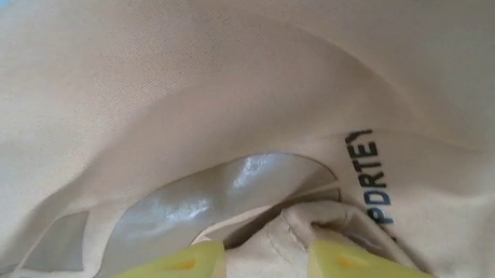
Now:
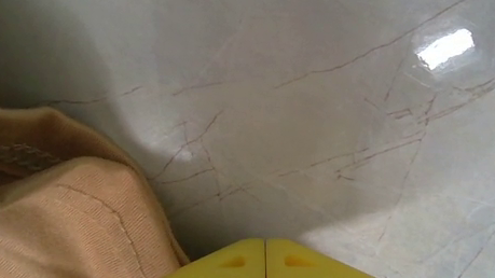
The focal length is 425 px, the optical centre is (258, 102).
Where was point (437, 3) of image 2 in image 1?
out of view
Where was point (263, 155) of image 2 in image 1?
out of view
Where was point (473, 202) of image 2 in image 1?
out of view
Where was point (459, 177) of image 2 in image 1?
out of view
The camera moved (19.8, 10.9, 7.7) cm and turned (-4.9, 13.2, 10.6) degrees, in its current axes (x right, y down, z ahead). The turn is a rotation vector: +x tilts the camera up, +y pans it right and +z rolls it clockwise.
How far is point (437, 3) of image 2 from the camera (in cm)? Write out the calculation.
Match in image 1: out of view, so can't triangulate
Depth: about 7.2 cm
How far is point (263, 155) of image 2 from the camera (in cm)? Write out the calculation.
Match in image 1: out of view, so can't triangulate
Depth: about 8.9 cm
